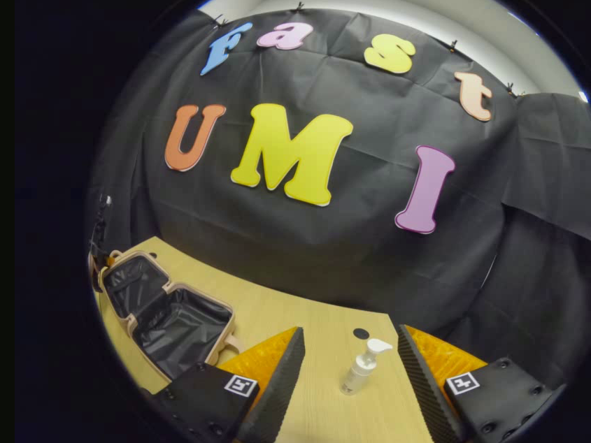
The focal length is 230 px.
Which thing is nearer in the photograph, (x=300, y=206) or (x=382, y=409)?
(x=382, y=409)

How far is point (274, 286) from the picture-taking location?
0.85 m

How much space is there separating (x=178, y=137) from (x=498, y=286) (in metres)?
1.51

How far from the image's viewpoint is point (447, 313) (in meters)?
0.76

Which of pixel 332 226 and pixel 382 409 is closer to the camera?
pixel 382 409

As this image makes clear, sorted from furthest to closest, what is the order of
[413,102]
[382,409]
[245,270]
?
[245,270]
[413,102]
[382,409]

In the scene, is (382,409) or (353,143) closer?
(382,409)

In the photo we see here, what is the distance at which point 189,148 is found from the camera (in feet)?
2.67

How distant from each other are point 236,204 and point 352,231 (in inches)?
16.44

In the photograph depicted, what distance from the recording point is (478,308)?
27.23 inches

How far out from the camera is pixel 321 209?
74.1 centimetres

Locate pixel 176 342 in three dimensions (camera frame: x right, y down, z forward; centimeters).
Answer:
(-30.8, 30.2, 42.1)

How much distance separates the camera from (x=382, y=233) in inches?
28.31

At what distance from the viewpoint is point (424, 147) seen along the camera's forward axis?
0.63 metres

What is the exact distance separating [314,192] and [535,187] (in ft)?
2.92

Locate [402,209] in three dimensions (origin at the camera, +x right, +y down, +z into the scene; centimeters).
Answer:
(34.3, -5.3, 68.7)

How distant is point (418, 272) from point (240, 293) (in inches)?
25.94

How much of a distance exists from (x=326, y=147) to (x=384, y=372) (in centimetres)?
79.4

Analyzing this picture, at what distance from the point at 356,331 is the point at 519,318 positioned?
66.6 cm

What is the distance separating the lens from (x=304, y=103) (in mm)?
685

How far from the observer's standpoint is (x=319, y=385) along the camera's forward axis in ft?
1.37

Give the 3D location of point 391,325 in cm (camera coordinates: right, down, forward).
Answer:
(34.2, 43.4, 71.3)

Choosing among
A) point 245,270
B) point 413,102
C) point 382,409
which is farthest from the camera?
point 245,270
